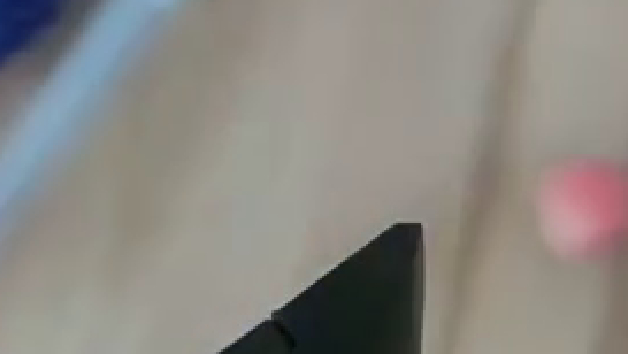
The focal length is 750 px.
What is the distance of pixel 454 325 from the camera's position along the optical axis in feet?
0.772

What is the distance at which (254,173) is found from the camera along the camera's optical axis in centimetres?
25.2

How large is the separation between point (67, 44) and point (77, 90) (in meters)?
0.060

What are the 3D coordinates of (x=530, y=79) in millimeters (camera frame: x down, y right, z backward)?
(-31, 69, -231)

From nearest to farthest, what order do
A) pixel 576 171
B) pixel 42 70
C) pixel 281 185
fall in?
1. pixel 576 171
2. pixel 281 185
3. pixel 42 70

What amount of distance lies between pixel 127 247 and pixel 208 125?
47mm

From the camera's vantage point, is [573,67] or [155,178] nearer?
[573,67]

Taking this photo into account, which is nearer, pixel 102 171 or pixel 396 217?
pixel 396 217

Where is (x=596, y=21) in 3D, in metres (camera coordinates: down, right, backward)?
(-0.050, 0.090, -0.225)

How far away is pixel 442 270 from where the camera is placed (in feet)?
0.775

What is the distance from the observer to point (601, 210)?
207 millimetres

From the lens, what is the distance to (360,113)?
244 millimetres

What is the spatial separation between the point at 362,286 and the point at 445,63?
0.165 meters

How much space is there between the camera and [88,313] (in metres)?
0.264

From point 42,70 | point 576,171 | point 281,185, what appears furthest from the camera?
point 42,70

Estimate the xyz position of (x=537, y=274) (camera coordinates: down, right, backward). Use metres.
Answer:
(0.031, 0.070, -0.229)

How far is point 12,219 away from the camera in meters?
0.269

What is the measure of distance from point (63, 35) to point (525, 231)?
166 millimetres

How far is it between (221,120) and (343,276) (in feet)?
0.566

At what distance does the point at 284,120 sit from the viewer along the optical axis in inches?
9.84

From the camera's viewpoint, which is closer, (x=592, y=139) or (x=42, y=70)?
(x=592, y=139)

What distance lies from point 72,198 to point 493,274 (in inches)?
5.49

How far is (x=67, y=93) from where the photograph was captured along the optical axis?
0.704ft
